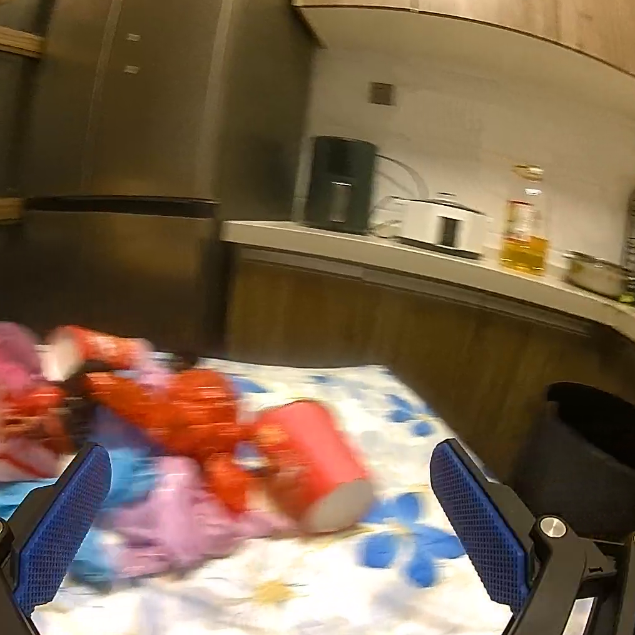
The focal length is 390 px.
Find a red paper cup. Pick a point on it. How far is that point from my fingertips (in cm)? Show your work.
Where the fingertips would meet: at (269, 442), depth: about 13.1 cm
Red paper cup: at (320, 483), depth: about 21.9 cm
Ahead = object depth - fingertip depth = 21.9 - 13.1 = 8.8 cm
Right of the fingertips: about 3.0 cm
Down from the fingertips: about 5.0 cm
Distance = sqrt(ahead^2 + right^2 + down^2) = sqrt(8.8^2 + 3.0^2 + 5.0^2) = 10.6 cm
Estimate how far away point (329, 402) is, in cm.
46.0
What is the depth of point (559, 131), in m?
0.96
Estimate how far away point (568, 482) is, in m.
0.24
